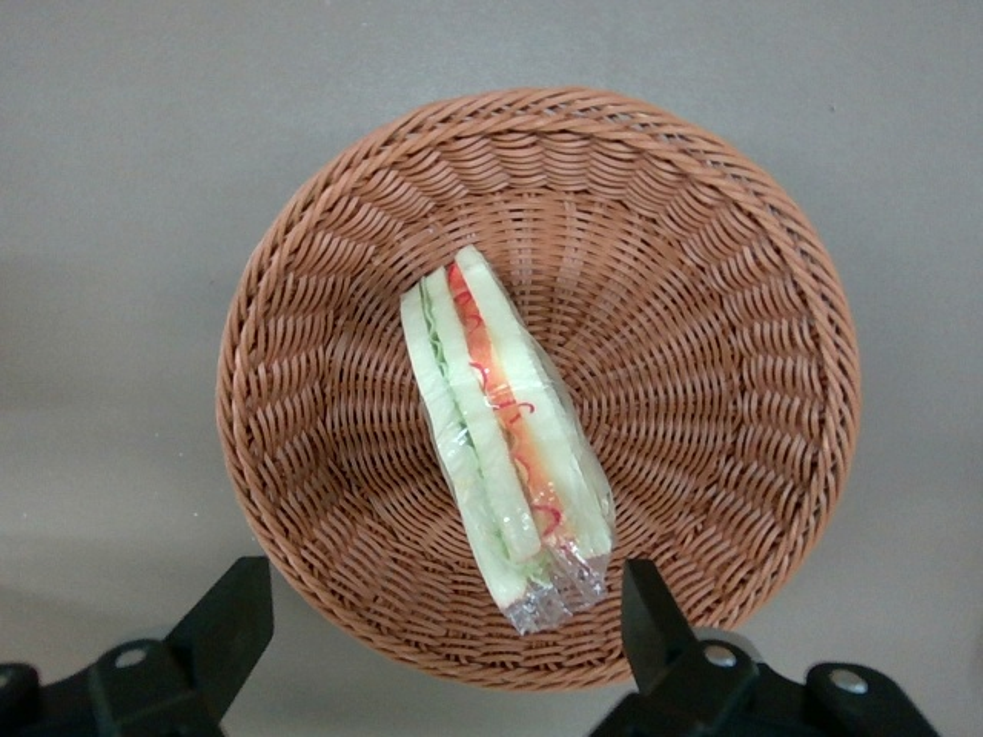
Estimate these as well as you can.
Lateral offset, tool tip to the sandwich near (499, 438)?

1.4 centimetres right

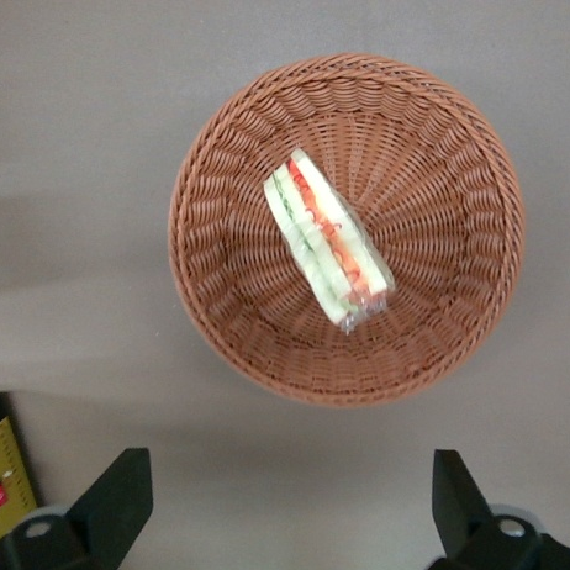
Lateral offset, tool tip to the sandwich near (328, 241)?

1.1 centimetres right

